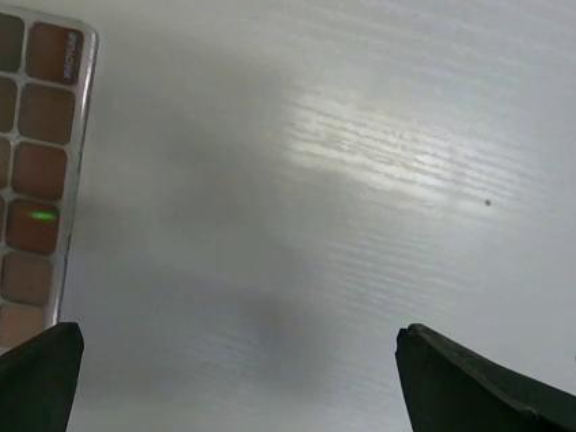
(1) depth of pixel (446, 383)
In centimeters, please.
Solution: 11.5 cm
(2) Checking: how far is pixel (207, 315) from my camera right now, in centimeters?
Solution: 20.8 cm
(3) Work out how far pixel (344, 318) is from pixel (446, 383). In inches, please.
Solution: 3.9 in
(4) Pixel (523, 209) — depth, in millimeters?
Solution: 211 mm
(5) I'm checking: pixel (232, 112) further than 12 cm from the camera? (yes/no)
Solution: yes
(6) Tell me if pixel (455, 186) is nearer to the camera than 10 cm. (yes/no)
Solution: no
